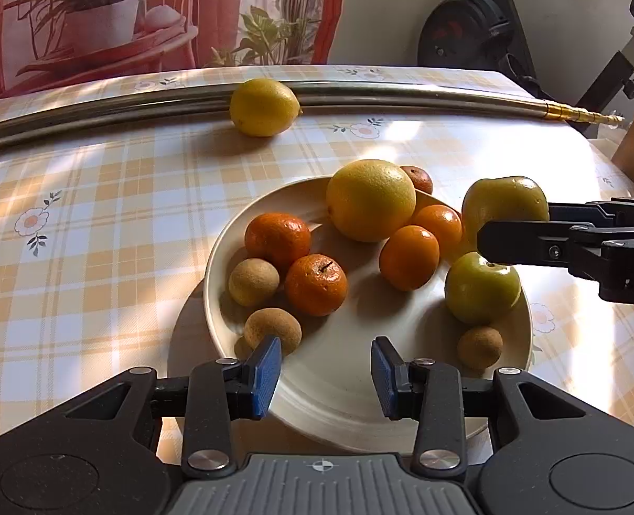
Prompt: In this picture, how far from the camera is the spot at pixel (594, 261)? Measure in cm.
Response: around 11.2 cm

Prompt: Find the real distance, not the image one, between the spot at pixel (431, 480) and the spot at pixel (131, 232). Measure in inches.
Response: around 10.0 in

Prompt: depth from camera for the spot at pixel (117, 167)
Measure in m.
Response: around 0.299 m

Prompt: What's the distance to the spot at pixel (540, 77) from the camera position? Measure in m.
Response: around 1.140 m

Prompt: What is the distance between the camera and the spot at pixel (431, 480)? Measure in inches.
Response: around 2.2 in

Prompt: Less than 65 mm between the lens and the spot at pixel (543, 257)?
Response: no

